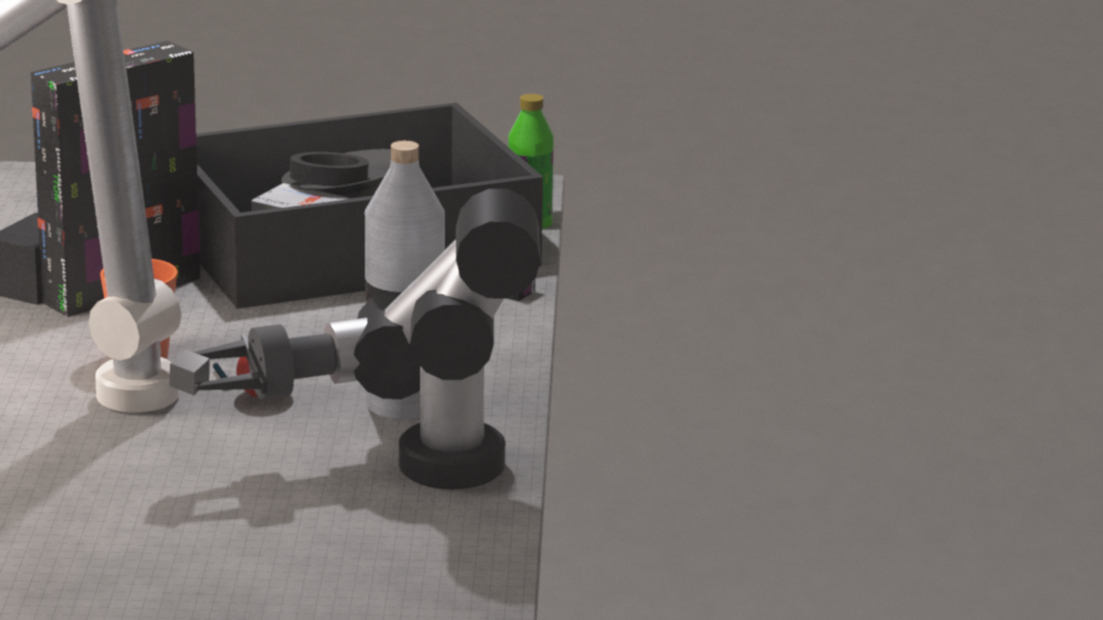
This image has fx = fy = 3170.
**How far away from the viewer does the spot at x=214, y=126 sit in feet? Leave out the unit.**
23.7

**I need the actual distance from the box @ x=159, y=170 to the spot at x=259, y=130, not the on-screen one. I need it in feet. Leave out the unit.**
0.9

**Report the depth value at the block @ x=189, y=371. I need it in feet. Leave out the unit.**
11.1

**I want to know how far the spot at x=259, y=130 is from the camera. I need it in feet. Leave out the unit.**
13.4

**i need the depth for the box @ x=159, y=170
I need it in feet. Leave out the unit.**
12.6

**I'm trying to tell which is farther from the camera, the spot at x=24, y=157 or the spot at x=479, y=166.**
spot at x=24, y=157

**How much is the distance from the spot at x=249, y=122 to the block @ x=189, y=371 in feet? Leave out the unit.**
12.9

